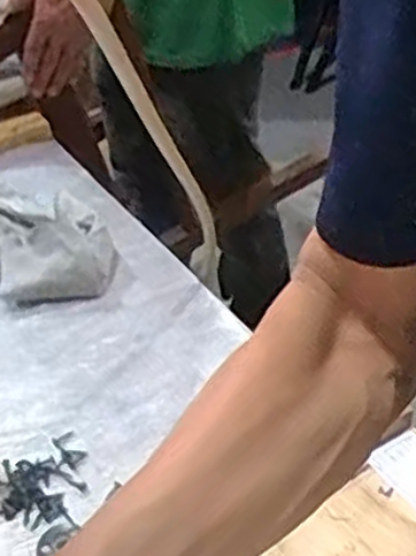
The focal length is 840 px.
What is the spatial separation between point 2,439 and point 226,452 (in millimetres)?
397

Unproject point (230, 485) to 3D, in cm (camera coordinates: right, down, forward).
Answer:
(0.8, 7.8, 31.4)

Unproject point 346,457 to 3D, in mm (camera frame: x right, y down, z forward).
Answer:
(59, 76, 350)

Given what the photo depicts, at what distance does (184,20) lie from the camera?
1160mm

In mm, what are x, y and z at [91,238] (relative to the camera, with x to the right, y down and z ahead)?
(-112, -37, 836)

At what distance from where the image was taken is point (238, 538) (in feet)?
1.03

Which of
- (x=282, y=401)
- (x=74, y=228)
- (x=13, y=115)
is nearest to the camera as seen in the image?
(x=282, y=401)

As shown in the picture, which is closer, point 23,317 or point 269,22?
point 23,317

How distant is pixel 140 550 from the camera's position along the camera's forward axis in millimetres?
287

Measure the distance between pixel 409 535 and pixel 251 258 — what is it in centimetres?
94.0

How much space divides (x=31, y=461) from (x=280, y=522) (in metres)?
0.37

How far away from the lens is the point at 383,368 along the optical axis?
0.36 metres

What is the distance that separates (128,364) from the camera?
752mm

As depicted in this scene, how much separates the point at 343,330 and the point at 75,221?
0.52m

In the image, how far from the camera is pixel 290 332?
35.7 centimetres

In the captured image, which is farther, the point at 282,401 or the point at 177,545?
the point at 282,401

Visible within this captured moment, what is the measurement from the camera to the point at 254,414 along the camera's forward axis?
330 mm

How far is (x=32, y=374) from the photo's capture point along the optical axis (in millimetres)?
741

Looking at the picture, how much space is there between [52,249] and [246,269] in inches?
27.70

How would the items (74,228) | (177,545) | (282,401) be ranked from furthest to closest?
1. (74,228)
2. (282,401)
3. (177,545)

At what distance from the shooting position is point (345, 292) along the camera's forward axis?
14.21 inches

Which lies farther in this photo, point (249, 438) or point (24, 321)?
point (24, 321)

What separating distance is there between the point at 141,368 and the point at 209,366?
0.06 m
